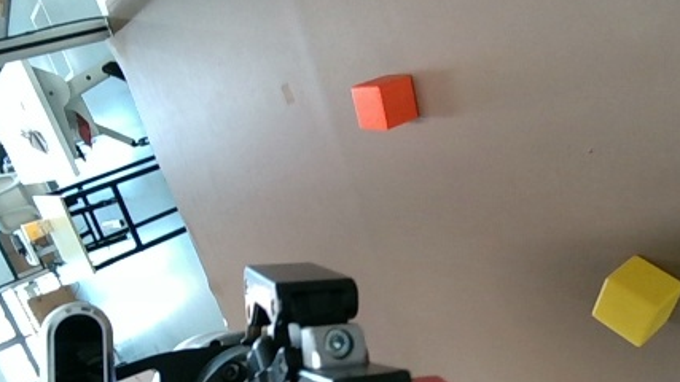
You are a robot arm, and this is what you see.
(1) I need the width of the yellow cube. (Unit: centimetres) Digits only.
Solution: 5.8
